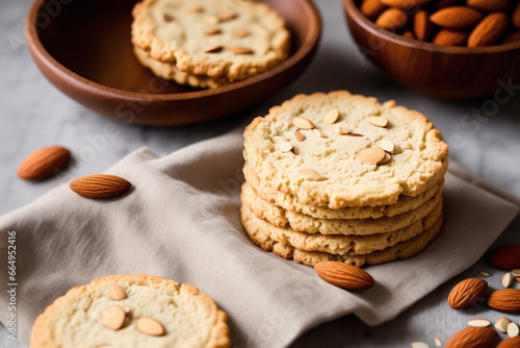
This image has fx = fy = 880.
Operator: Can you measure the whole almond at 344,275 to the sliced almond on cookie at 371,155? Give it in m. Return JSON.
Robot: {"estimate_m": 0.045}
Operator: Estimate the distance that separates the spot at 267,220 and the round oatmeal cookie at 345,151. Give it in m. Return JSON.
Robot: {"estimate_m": 0.039}
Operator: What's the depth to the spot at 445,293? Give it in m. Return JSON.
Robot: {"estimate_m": 0.323}
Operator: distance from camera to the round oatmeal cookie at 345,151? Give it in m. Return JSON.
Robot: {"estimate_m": 0.331}
